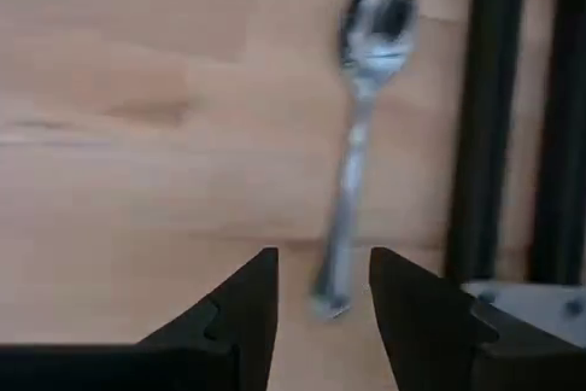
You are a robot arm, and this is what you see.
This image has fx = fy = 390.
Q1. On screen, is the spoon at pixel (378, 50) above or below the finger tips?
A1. Above.

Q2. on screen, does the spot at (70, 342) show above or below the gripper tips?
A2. Below.

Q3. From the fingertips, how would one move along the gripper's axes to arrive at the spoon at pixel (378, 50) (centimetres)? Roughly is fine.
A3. 4 centimetres to the right, 5 centimetres up, 12 centimetres forward.

